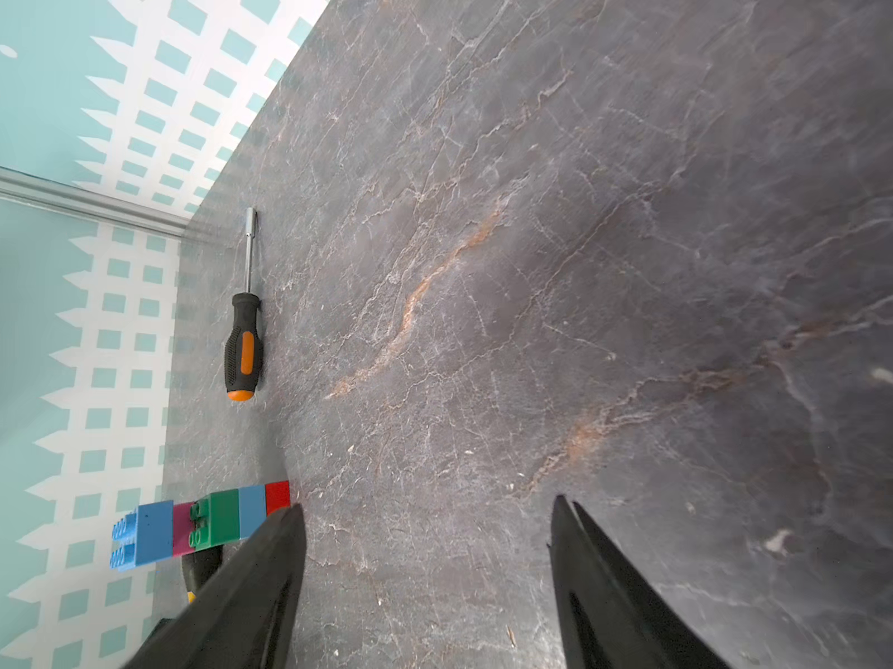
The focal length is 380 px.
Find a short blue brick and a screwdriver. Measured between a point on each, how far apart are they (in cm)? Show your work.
Short blue brick: pixel (251, 495), depth ≈ 27.7 cm
Screwdriver: pixel (244, 347), depth ≈ 35.0 cm
Gap across the image ≈ 10.6 cm
Depth gap = 35.0 - 27.7 = 7.3 cm
Distance = √(gap across the image² + depth gap²) = √(10.6² + 7.3²) = 12.9 cm
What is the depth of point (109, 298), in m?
0.642
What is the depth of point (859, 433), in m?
0.094
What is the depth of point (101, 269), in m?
0.643
